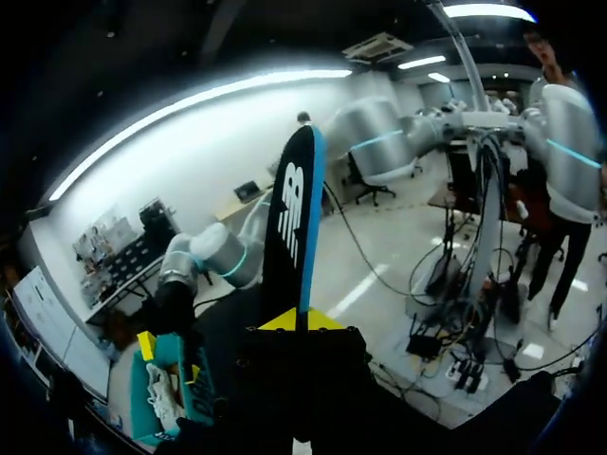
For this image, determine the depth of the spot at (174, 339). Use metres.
~0.55 m
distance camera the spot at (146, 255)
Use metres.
~2.02 m
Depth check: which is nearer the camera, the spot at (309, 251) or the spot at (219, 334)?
the spot at (309, 251)
